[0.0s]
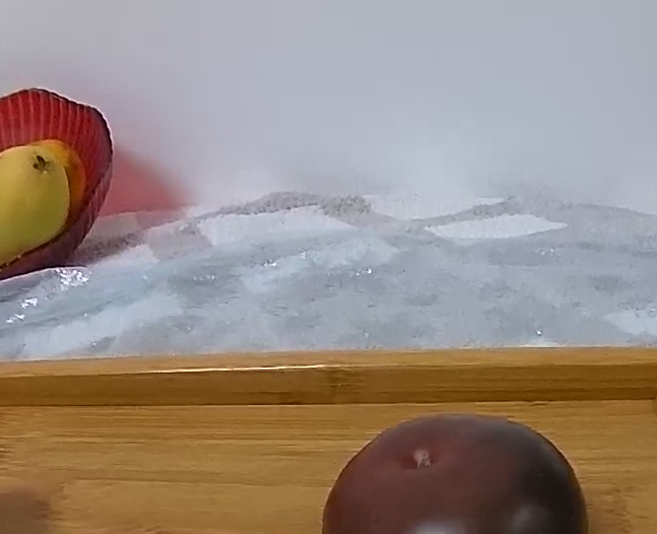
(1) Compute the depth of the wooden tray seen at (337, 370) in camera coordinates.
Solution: Approx. 26.3cm
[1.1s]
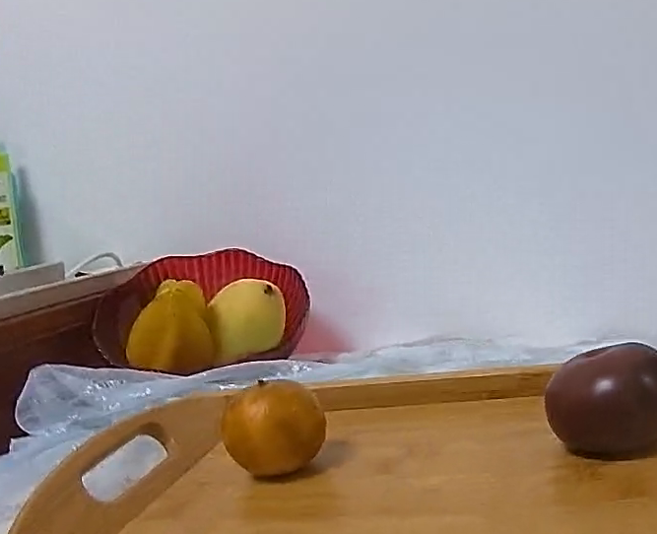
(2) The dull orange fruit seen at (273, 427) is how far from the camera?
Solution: Approx. 34.9cm
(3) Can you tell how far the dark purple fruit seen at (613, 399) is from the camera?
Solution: Approx. 30.3cm
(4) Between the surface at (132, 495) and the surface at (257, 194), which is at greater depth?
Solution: The surface at (257, 194)
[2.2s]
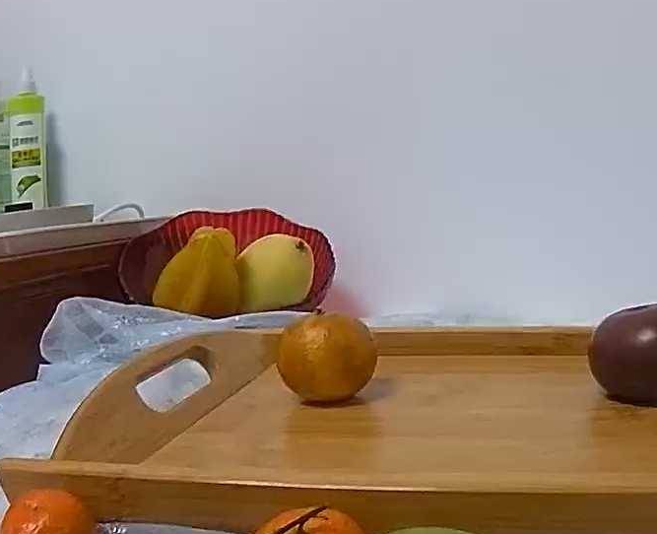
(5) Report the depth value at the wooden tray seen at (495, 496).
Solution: Approx. 21.6cm
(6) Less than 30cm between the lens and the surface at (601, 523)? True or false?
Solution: True
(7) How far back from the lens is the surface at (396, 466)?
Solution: Approx. 29.0cm
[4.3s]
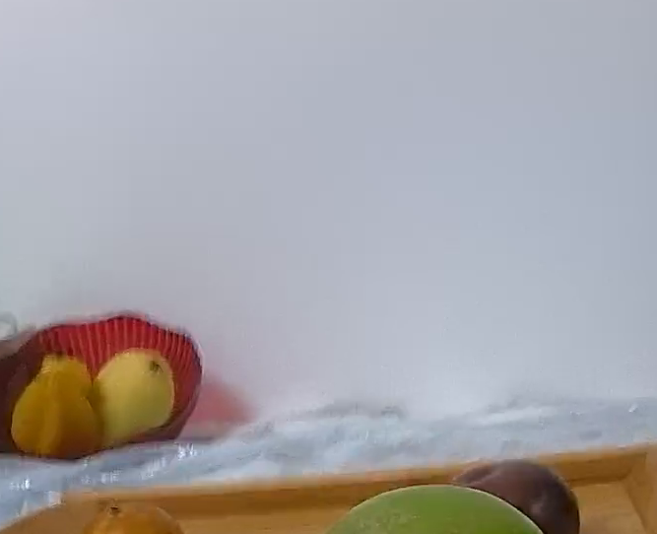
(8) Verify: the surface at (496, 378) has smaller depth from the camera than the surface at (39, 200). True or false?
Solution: True
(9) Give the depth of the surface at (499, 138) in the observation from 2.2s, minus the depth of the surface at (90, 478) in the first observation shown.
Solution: 53.7cm
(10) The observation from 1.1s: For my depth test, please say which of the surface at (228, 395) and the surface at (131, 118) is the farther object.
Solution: The surface at (131, 118)
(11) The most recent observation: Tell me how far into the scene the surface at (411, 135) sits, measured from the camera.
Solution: Approx. 71.7cm
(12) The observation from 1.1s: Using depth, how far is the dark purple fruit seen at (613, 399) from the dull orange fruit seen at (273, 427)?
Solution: Approx. 16.0cm
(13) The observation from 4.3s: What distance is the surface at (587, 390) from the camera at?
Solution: Approx. 68.9cm
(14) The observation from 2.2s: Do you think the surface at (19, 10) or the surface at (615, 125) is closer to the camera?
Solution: The surface at (615, 125)
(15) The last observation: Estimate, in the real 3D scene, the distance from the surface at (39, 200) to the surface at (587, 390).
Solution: Approx. 65.2cm
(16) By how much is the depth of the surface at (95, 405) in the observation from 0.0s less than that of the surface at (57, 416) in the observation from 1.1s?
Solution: 28.2cm
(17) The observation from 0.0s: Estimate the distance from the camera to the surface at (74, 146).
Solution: Approx. 54.1cm
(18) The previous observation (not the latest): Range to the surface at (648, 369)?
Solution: Approx. 32.4cm
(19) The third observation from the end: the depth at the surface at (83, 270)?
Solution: Approx. 89.4cm
